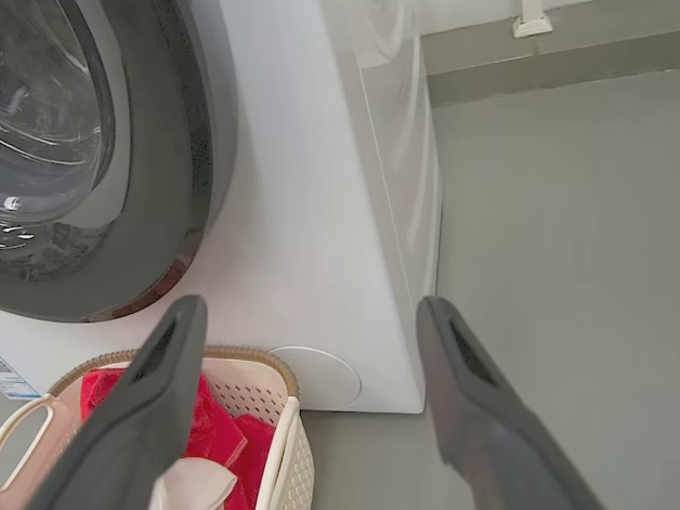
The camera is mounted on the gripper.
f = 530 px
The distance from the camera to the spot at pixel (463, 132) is 99 centimeters.
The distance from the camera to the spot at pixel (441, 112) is 106 centimeters.
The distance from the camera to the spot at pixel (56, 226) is 45 centimeters.
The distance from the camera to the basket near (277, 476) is 42 centimeters.
